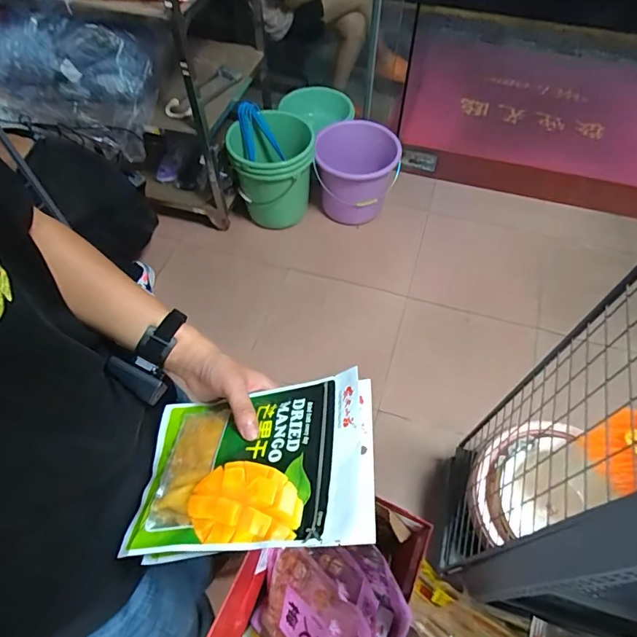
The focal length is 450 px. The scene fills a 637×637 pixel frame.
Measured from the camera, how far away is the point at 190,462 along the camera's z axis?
467mm

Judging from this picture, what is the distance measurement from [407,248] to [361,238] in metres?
0.200

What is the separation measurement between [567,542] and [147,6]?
5.129ft

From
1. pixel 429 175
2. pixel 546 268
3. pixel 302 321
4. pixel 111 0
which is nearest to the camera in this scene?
pixel 111 0

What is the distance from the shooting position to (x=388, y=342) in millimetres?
1612

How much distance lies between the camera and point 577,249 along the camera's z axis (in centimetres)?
184.8

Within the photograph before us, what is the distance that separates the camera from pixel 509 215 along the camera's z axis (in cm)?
198.0

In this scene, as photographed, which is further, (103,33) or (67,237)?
(103,33)

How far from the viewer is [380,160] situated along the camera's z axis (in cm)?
173.0

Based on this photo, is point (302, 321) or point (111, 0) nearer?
point (111, 0)

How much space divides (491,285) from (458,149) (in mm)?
1167

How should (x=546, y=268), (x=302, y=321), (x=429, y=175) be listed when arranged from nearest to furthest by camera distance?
1. (x=302, y=321)
2. (x=546, y=268)
3. (x=429, y=175)

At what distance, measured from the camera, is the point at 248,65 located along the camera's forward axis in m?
1.718

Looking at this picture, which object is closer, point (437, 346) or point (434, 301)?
point (437, 346)

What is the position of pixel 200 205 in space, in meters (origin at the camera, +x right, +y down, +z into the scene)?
(-0.481, -0.461, 1.833)

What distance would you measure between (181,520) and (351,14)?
2.260 meters

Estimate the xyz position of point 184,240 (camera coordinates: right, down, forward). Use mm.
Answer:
(-576, -336, 1921)

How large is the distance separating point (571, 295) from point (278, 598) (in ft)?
5.211

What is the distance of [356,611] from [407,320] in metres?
1.214

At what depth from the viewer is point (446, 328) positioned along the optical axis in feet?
5.384

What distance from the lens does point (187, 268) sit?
1.853m

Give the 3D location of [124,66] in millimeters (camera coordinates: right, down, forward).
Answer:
(-628, -814, 1449)

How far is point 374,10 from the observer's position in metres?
2.034
